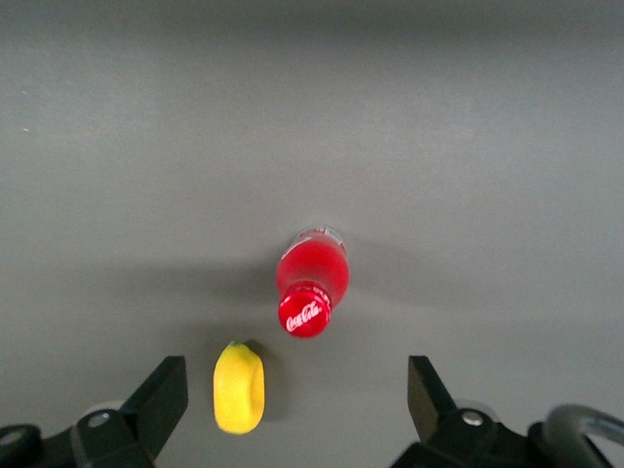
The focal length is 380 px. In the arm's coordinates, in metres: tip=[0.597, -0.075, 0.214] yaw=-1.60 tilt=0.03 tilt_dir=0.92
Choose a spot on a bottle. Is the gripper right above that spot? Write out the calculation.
Bottle: at (313, 268)
Spot straight below the gripper: (299, 330)
Gap right in the picture ≈ 0.006 m
Gap up in the picture ≈ 0.025 m
Picture right, in the arm's axes = (cos(yaw), sin(yaw)) = (cos(-1.60), sin(-1.60)) = (-0.029, -1.000)
Picture up, in the arm's axes = (-sin(yaw), cos(yaw)) = (1.000, -0.029)
Move = gap right * picture right + gap up * picture up = 0.006 * (-0.029, -1.000) + 0.025 * (1.000, -0.029) = (0.025, -0.007) m
Goal = tip + move = (0.597, -0.075) + (0.025, -0.007) = (0.622, -0.082) m
Length of the move = sqrt(0.025^2 + (-0.007)^2) = 0.026 m
Lined up (within 0.02 m)? 0.026 >= 0.02, so no
